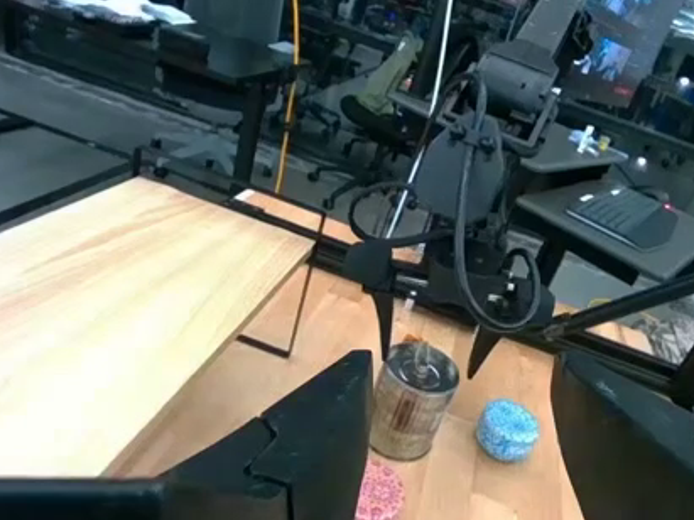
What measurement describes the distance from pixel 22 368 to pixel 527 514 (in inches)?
17.10

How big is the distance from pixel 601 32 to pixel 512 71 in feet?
3.148

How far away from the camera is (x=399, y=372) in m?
0.502

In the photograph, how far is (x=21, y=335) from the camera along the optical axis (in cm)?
35.3

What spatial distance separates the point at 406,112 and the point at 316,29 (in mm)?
2527

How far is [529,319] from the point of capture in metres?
0.445

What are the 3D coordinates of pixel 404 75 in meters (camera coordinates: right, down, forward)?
(0.335, -1.057, 3.148)

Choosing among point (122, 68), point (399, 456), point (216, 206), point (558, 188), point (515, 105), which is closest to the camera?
point (515, 105)

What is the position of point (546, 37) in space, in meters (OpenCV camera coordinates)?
(0.186, -0.207, 0.497)

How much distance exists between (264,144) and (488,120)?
3180 millimetres

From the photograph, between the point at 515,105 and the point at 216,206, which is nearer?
the point at 515,105

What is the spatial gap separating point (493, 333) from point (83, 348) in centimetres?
32.2

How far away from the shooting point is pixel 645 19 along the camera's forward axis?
4.330 feet

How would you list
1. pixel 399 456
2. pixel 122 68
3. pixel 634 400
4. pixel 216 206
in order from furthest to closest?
1. pixel 122 68
2. pixel 216 206
3. pixel 399 456
4. pixel 634 400

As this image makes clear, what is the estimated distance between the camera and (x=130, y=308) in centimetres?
40.1

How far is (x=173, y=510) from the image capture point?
0.036m

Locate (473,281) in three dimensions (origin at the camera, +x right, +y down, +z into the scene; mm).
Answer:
(98, 16, 414)

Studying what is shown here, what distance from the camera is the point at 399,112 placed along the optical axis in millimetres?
1369

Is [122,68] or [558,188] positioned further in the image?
[122,68]

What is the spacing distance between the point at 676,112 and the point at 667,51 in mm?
378

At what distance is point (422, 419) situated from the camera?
19.93 inches

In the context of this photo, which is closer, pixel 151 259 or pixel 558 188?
pixel 151 259

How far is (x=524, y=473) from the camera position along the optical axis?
543 mm
